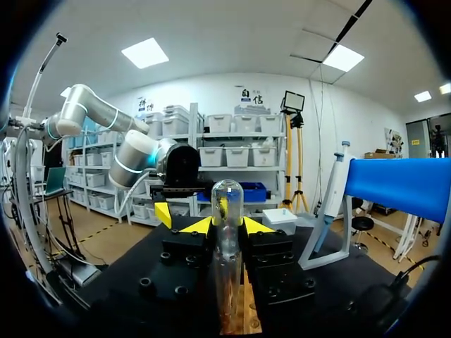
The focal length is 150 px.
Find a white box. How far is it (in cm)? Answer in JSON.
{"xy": [237, 155], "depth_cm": 171.1}
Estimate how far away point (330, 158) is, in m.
2.217
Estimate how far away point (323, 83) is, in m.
2.233
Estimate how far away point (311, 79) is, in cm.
222.7
